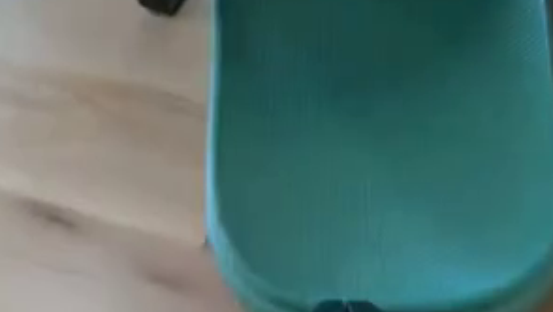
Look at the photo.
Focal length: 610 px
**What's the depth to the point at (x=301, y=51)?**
Approximately 16.7 centimeters.

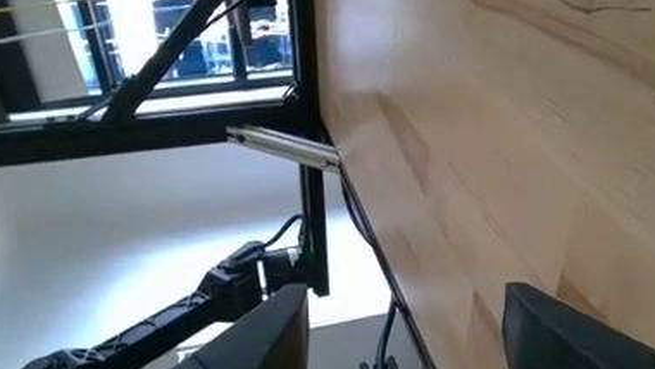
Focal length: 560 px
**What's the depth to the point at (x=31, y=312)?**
Approximately 312.8 centimeters.

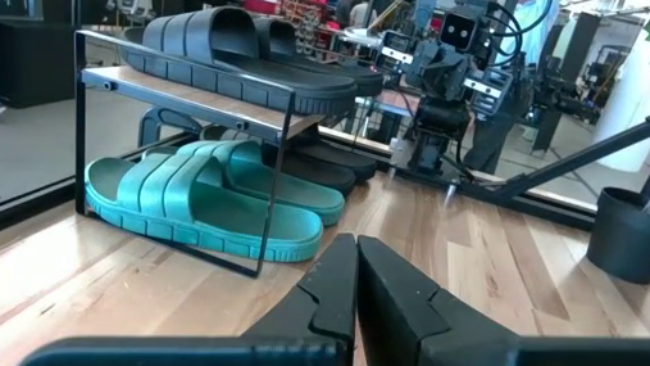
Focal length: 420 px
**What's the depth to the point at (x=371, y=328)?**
Approximately 8.5 centimeters.

